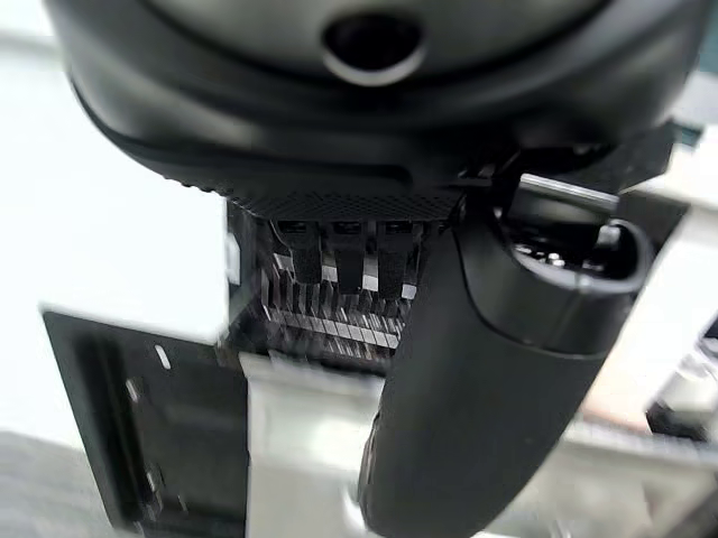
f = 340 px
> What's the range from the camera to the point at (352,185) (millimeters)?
Looks like 71 millimeters.
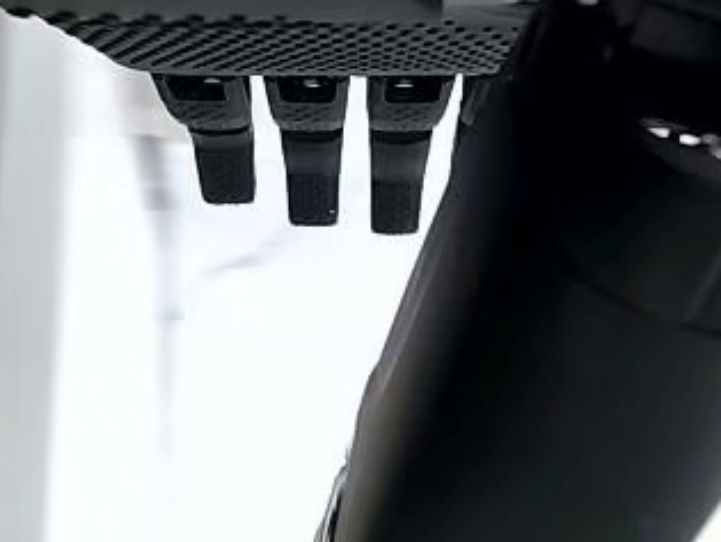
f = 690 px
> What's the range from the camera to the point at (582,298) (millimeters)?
Looks like 71 millimeters.
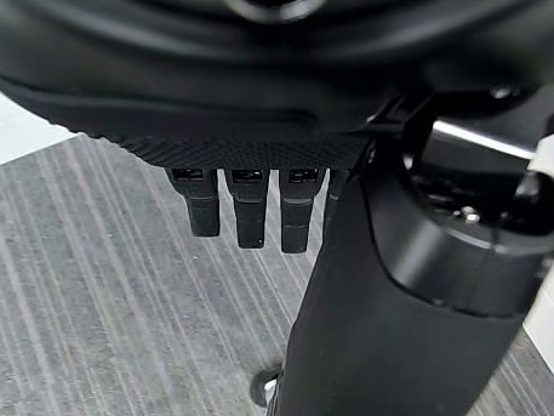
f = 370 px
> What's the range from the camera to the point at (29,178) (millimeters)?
Looks like 641 millimeters.
